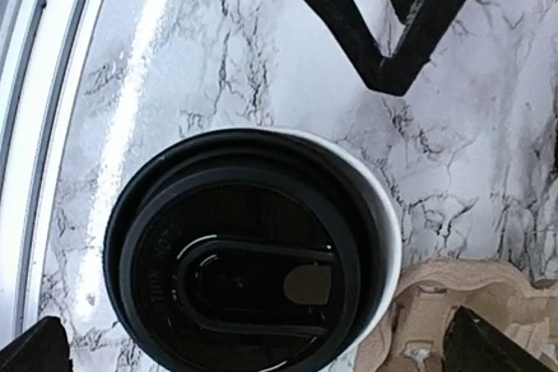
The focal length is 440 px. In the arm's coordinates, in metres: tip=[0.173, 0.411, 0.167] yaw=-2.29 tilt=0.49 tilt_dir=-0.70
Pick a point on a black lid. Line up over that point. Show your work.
Black lid: at (242, 261)
Going straight down, the gripper lands at: (257, 304)
Offset right in the picture: about -0.003 m
Offset up in the picture: about 0.013 m
Picture right, in the arm's axes = (cos(yaw), sin(yaw)) = (cos(-2.29), sin(-2.29)) = (-0.659, -0.752)
Picture up, in the arm's axes = (-sin(yaw), cos(yaw)) = (0.752, -0.659)
Move = offset right * picture right + offset up * picture up = -0.003 * (-0.659, -0.752) + 0.013 * (0.752, -0.659) = (0.012, -0.006) m
Goal = tip + move = (0.173, 0.411) + (0.012, -0.006) = (0.185, 0.405) m
Distance to move = sqrt(0.012^2 + (-0.006)^2) = 0.013 m
Lined up already (within 0.02 m)? 0.013 < 0.02, so yes
